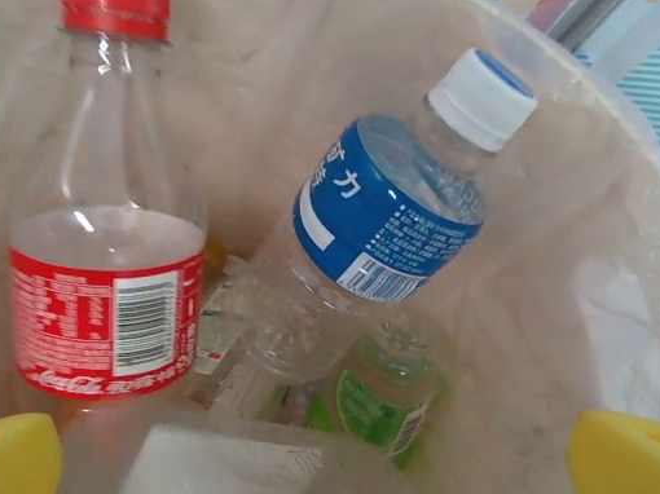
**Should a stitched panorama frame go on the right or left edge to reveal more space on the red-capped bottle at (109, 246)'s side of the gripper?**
left

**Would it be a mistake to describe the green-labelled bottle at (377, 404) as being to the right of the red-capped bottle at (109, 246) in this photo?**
no

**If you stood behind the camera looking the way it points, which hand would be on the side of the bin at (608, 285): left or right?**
right

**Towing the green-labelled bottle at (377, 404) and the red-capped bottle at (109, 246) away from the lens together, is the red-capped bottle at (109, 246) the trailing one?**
yes

